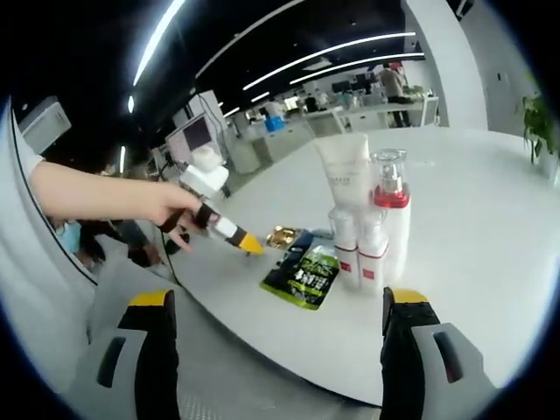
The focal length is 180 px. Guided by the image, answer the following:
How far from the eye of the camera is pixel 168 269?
44.1cm

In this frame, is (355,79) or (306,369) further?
(355,79)

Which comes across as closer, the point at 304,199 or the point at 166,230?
the point at 166,230

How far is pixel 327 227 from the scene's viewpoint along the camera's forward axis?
0.363 m

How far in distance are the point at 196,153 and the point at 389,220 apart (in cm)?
28.6

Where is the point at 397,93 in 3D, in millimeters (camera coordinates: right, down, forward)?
(2565, -2522, 2740)

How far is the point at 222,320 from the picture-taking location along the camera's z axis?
0.248 metres

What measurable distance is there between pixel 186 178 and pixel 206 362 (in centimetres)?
28.3

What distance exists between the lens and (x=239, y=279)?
323 mm

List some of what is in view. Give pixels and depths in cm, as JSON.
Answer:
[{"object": "red collar", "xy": [391, 199], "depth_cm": 15.3}, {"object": "green sachet", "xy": [304, 276], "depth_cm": 27.3}, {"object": "white tube", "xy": [346, 171], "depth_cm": 18.0}]

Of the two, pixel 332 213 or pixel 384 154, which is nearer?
pixel 384 154

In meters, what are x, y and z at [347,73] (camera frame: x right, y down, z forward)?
(1.723, -3.390, 3.380)

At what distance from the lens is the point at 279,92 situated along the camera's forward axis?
4104mm

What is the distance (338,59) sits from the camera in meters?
3.225

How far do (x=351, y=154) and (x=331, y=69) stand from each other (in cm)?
490.9

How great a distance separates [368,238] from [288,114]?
4932 mm

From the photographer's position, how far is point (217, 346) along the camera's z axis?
209mm

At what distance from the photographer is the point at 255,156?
3.674 metres
